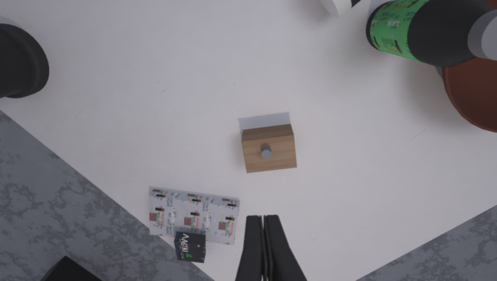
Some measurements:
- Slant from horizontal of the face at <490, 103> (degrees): 46 degrees
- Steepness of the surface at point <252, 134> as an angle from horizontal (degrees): 90 degrees
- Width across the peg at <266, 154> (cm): 1.3 centimeters
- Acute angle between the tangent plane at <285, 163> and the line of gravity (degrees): 90 degrees
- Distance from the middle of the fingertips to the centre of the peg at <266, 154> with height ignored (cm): 5.5 centimeters
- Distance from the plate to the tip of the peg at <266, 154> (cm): 1.1 centimeters
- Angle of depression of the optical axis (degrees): 66 degrees
